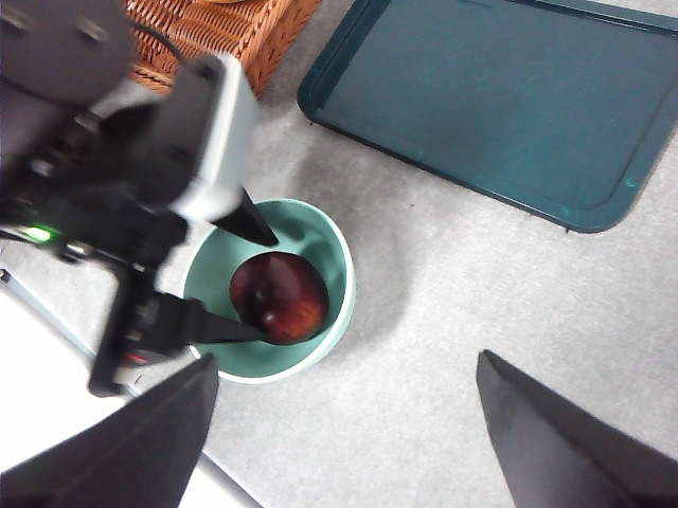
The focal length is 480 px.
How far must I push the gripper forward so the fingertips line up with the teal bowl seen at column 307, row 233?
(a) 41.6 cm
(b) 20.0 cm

(b) 20.0 cm

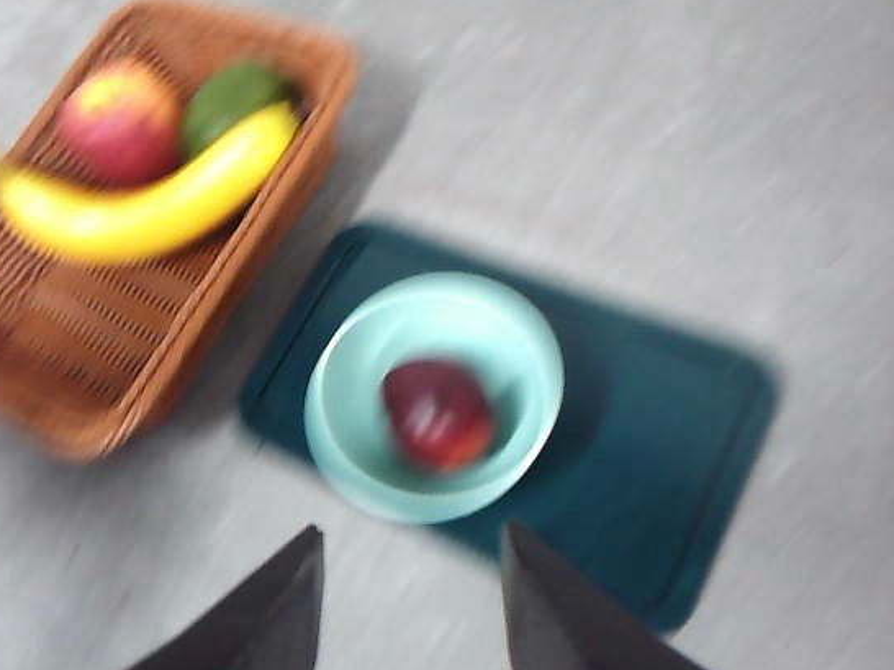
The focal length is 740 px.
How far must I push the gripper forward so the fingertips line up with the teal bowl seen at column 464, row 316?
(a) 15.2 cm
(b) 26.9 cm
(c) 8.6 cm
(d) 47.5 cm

(b) 26.9 cm

